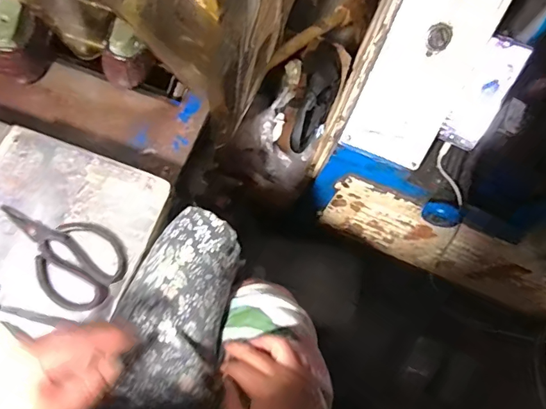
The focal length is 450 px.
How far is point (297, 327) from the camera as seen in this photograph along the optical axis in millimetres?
523

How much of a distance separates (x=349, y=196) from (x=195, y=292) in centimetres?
47.7

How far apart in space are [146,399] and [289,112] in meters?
0.759

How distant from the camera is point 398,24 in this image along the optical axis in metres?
0.674

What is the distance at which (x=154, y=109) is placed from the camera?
662mm

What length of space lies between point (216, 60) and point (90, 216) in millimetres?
290

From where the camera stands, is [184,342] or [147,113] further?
[147,113]

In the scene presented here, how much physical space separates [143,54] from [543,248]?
674 mm

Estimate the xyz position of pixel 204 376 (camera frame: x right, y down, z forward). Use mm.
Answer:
(-72, 180, 454)

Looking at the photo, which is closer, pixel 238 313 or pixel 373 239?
pixel 238 313

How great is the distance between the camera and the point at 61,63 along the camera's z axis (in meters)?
0.687

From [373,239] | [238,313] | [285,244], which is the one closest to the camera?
[238,313]

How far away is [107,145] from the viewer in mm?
653

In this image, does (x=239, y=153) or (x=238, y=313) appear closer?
(x=238, y=313)

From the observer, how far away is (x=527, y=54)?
28.05 inches

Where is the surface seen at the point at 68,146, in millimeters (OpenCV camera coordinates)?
(-259, -72, 557)

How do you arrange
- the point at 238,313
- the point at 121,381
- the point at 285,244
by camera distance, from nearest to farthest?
the point at 121,381
the point at 238,313
the point at 285,244

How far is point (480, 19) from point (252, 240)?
25.77 inches

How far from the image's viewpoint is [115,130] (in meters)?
0.654

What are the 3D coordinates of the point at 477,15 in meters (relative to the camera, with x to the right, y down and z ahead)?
(0.263, -0.245, 0.657)

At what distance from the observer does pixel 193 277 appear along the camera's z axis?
473mm

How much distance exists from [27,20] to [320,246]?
29.97 inches

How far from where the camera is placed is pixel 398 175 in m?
0.770
